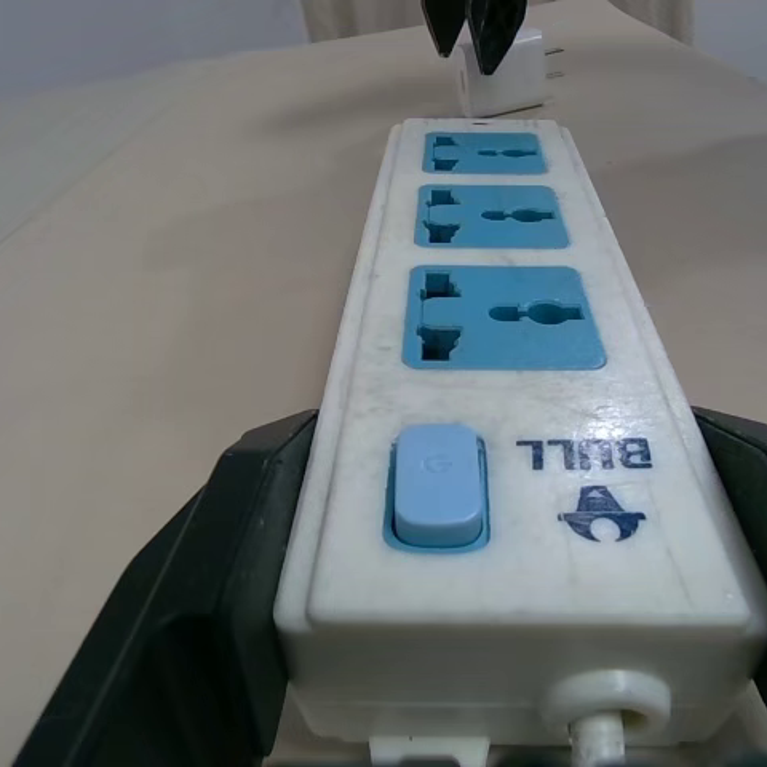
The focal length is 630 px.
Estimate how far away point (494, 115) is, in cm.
33.0
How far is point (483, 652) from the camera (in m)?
0.07
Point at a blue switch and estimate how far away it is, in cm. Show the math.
Location: (441, 507)
Endpoints: (393, 487), (484, 487)
Apparent size = 484 - 393 = 91 px
Physical size ≈ 1.1 cm
Depth = focal length * physical size / apparent size = 630 * 1.1 / 91 = 7.6 cm
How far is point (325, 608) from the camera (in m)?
0.07
